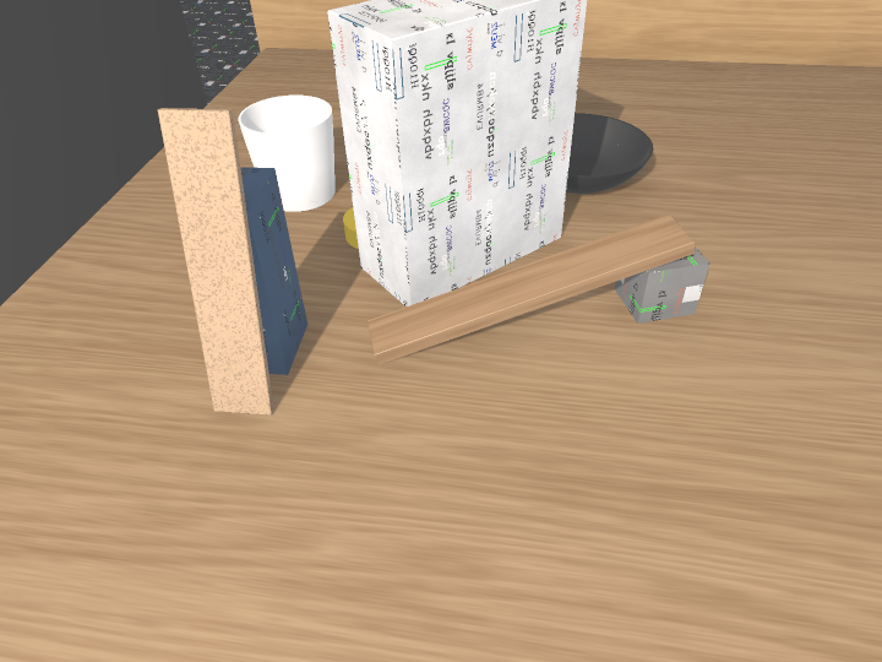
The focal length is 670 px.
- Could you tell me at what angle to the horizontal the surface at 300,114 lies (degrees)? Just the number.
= 85
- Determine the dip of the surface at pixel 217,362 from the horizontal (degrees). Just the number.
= 76
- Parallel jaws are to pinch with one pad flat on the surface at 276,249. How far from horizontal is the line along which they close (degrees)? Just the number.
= 0
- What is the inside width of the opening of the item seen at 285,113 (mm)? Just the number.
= 85
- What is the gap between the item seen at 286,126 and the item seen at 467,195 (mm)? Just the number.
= 108
